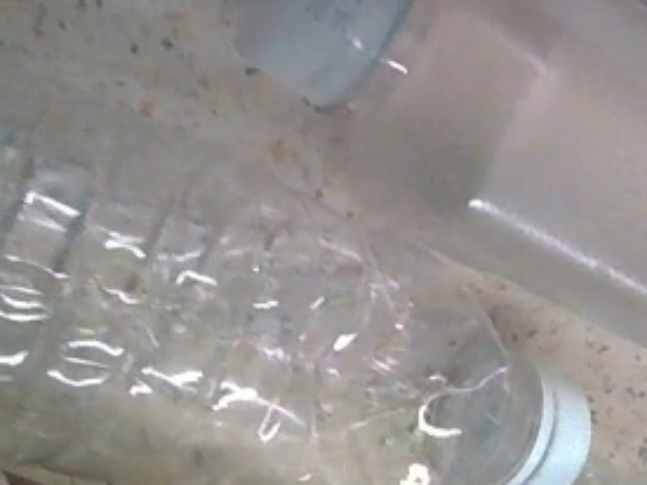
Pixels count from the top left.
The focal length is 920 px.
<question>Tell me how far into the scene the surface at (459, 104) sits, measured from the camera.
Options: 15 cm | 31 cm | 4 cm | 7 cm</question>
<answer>15 cm</answer>
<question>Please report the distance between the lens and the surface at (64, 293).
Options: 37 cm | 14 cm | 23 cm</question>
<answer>14 cm</answer>
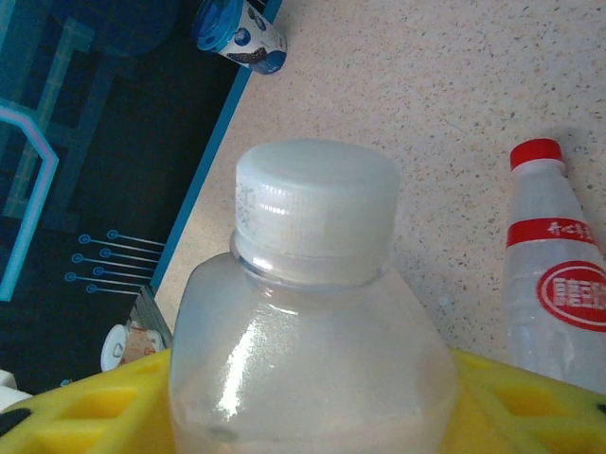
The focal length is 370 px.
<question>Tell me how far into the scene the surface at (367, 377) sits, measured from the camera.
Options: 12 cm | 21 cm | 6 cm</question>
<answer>6 cm</answer>
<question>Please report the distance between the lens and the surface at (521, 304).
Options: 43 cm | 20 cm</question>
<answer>20 cm</answer>
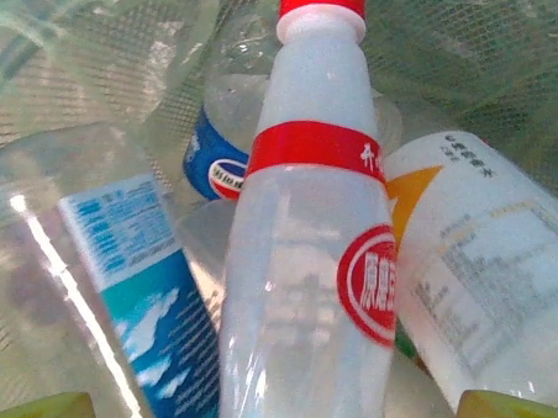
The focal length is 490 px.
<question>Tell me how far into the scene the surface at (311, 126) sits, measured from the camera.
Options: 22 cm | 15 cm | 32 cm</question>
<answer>15 cm</answer>
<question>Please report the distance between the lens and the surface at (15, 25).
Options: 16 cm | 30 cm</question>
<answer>16 cm</answer>
